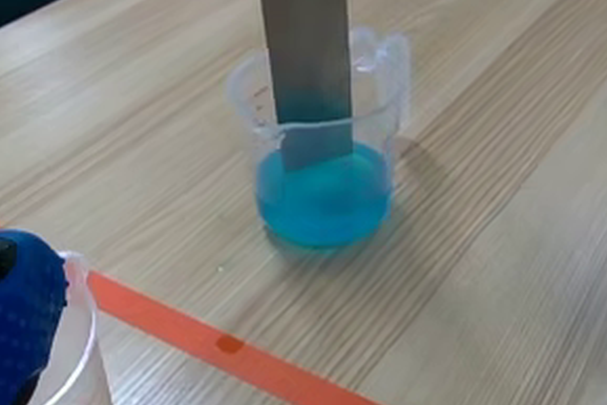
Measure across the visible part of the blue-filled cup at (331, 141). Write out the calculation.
True size ≈ 8.0 cm
Edge pixels: (250, 161), (399, 125)
Size in the image = √((399 − 250)² + (161 − 125)²) = 153 px
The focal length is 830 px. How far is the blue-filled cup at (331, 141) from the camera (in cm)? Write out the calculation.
Distance from the camera = focal length × true size / size in the image = 830 × 8.0 / 153 = 43.4 cm
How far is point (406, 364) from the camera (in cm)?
38.2
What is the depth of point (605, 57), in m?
0.609
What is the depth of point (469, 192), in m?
0.484
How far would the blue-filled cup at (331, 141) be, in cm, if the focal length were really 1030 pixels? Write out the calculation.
Distance from the camera = focal length × true size / size in the image = 1030 × 8.0 / 153 = 53.9 cm
